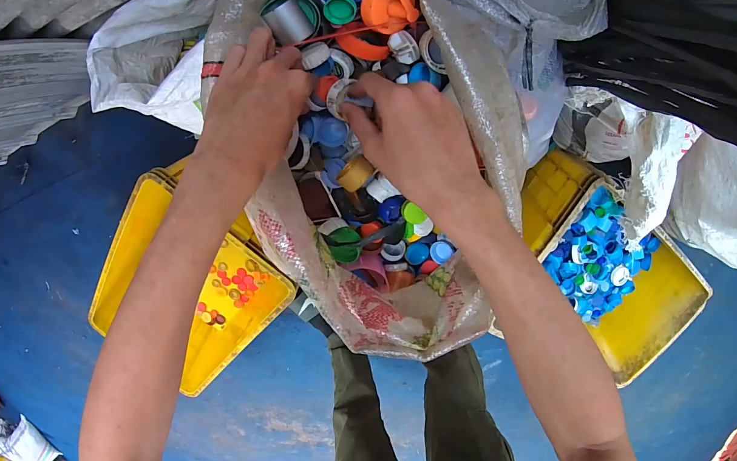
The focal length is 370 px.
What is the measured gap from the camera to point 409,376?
1.312 meters

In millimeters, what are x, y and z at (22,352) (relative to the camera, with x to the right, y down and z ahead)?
(-2262, 685, 1530)

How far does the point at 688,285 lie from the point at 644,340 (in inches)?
8.91

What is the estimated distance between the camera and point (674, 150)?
0.389 metres

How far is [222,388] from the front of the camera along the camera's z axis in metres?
1.446

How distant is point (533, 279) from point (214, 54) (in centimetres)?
32.2

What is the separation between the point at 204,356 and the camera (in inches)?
44.29

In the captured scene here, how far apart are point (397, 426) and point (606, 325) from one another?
40.06 inches

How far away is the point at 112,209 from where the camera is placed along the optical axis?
1020mm

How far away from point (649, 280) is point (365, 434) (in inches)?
39.87

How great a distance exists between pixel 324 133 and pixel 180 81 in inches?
7.27

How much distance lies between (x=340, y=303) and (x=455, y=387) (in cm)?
33.8

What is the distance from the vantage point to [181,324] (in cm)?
22.8

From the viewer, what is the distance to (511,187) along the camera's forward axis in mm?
319

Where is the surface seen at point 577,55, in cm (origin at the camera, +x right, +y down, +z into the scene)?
(31.5, -27.7, 45.8)

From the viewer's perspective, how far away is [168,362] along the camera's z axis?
21.8 centimetres

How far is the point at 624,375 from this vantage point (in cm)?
89.5

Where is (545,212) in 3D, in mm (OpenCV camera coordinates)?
(384, -48, 748)
